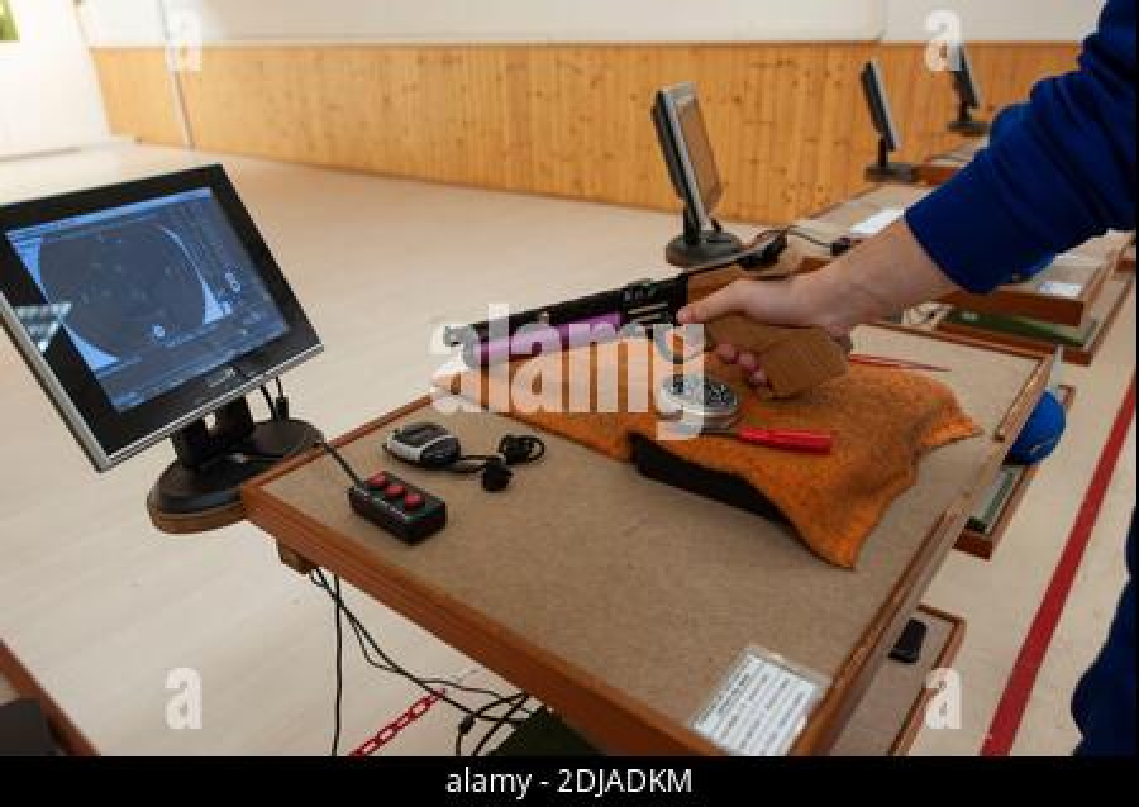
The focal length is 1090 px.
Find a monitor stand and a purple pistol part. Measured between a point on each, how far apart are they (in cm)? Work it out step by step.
Monitor stand: pixel (221, 466), depth ≈ 114.5 cm
Purple pistol part: pixel (535, 342), depth ≈ 120.5 cm
Offset in the image plane ≈ 35.4 cm
Depth offset = 120.5 - 114.5 = 6.0 cm
Straight-line distance = √(offset in the image plane² + depth offset²) = √(35.4² + 6.0²) = 35.9 cm
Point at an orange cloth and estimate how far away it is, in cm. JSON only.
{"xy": [788, 479], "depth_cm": 96.7}
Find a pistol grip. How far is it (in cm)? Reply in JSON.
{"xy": [783, 352], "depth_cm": 105.1}
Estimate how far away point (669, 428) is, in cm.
105.3
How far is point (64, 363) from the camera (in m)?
0.982
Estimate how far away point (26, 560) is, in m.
1.906
